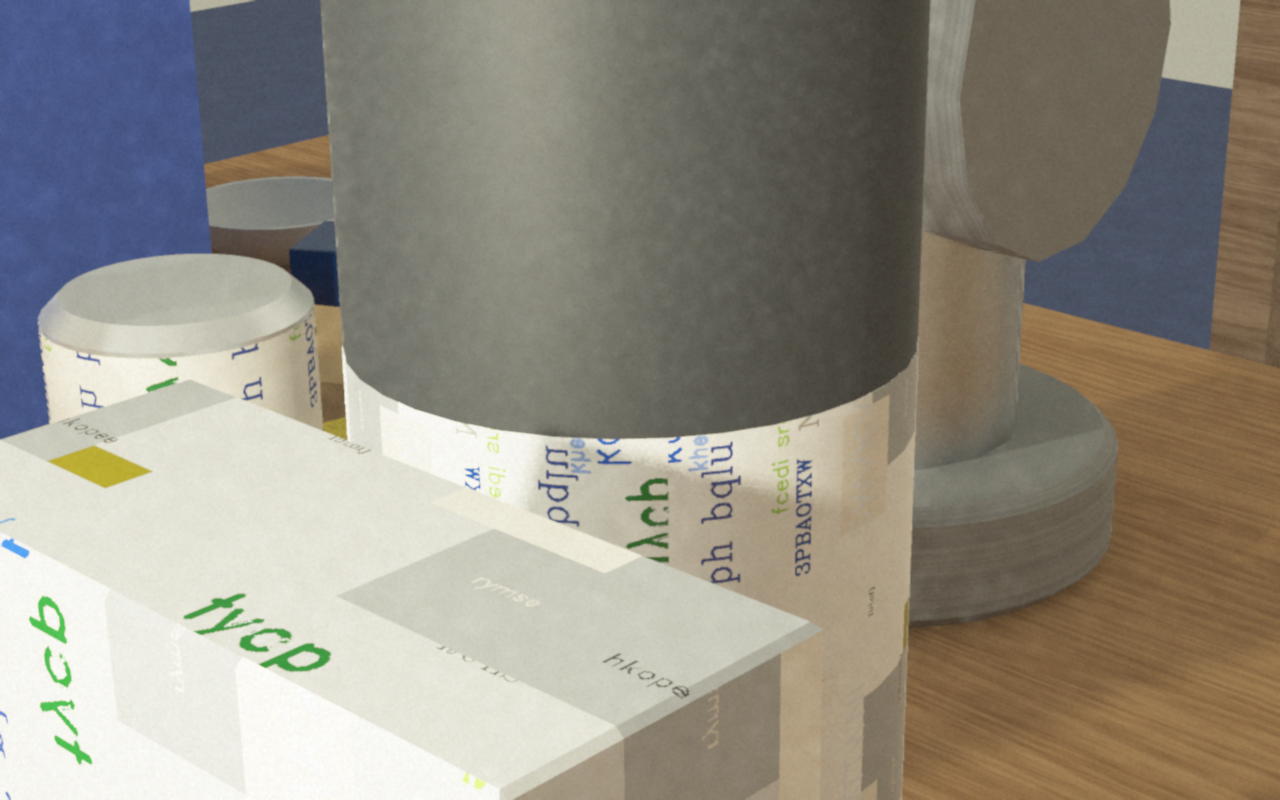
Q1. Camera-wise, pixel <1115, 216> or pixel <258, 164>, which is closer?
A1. pixel <258, 164>

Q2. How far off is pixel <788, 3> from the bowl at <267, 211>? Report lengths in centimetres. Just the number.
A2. 66.7

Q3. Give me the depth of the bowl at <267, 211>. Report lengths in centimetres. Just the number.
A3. 92.0

